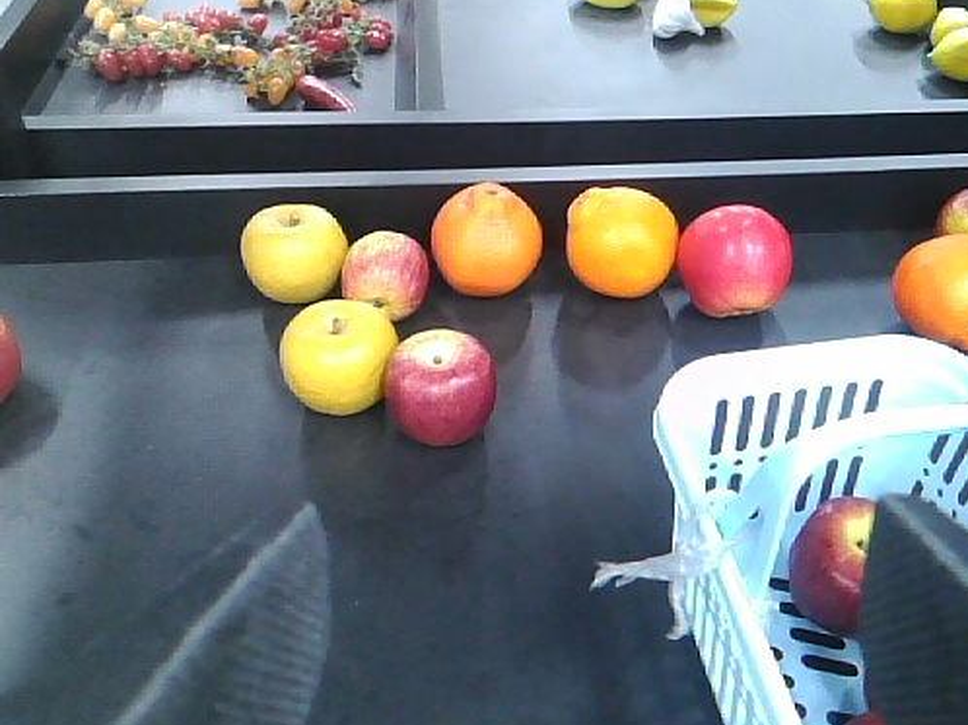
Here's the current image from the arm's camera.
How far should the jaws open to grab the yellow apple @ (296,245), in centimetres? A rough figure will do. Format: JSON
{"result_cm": 8}
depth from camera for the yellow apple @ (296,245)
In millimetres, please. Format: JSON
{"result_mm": 745}
